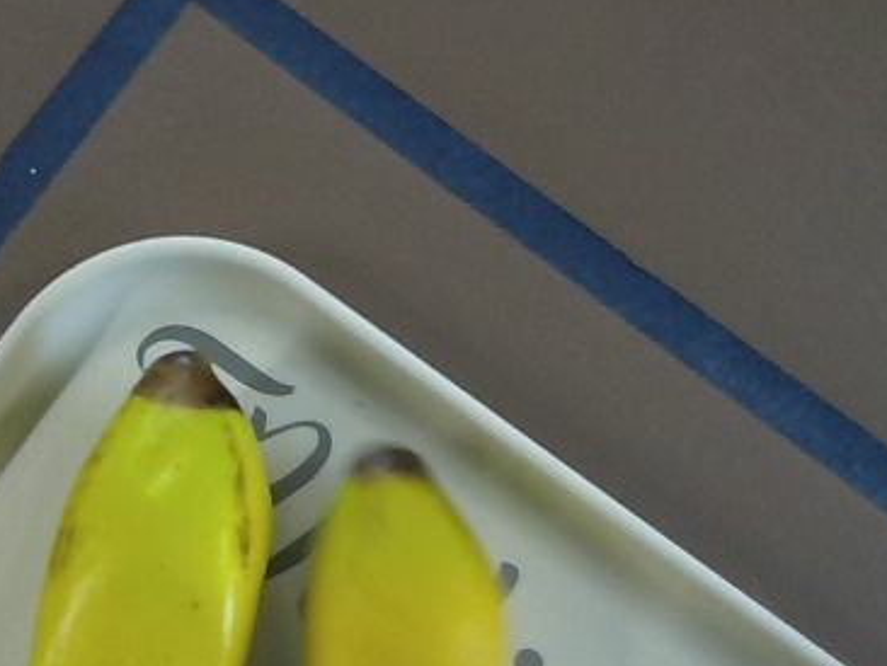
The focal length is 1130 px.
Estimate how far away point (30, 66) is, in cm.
20.3
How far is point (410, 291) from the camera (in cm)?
20.2
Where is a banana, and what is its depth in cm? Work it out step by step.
Position in the image: (149, 596)
Edge pixels: (42, 598), (249, 640)
Span in pixels = sqrt((249 - 42)^2 + (640 - 598)^2) = 211 px
Real span: about 3.1 cm
Distance from the camera = focal length * real span / span in pixels = 1130 * 3.1 / 211 = 16.6 cm
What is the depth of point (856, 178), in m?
0.21
